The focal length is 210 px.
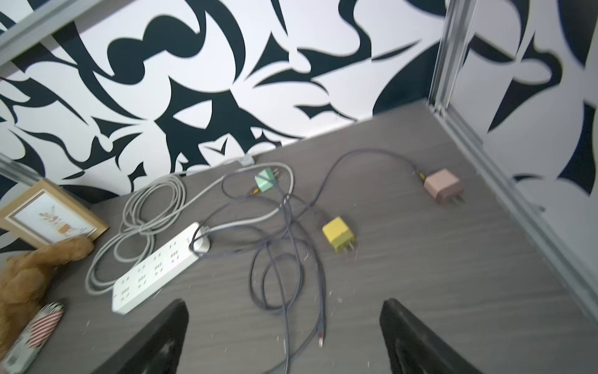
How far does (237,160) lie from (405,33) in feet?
1.57

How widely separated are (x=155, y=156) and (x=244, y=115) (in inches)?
12.25

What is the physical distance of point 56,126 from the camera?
54.0 centimetres

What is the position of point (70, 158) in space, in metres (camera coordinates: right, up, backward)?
(-0.643, 0.084, -0.619)

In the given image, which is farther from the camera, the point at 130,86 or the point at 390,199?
the point at 130,86

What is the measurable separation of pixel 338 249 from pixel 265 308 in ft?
0.51

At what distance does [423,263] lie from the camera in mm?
318

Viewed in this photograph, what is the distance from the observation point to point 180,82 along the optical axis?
18.92 inches

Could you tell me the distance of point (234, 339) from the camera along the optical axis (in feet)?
1.15

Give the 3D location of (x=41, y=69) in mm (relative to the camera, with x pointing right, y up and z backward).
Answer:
(-518, 235, -440)

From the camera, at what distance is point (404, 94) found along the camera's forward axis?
0.53 metres

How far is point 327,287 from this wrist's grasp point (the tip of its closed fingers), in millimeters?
277

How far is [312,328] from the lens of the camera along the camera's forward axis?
0.32m

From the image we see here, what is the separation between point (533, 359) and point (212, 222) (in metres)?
0.54

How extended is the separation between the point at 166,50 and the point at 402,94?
551mm

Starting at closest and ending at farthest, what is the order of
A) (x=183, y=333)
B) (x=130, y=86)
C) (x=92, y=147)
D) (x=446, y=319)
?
1. (x=183, y=333)
2. (x=446, y=319)
3. (x=130, y=86)
4. (x=92, y=147)

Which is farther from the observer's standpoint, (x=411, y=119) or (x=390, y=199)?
(x=411, y=119)

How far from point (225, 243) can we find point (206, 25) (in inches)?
16.06

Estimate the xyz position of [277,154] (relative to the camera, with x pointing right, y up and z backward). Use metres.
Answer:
(-0.027, 0.083, -0.551)

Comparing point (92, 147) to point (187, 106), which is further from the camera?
point (92, 147)

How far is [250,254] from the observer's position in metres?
0.42

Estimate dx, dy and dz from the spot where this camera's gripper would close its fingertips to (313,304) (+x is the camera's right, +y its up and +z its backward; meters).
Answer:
(0.040, -0.123, -0.244)

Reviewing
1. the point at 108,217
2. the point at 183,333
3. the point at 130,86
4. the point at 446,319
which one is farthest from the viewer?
the point at 108,217

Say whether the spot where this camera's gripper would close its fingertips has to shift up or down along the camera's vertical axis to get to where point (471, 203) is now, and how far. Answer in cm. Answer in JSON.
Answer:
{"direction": "up", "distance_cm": 2.8}

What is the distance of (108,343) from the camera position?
0.42 metres

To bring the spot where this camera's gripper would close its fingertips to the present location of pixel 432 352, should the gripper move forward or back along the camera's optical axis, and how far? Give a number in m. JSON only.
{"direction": "back", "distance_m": 0.031}

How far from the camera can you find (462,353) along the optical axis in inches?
10.08
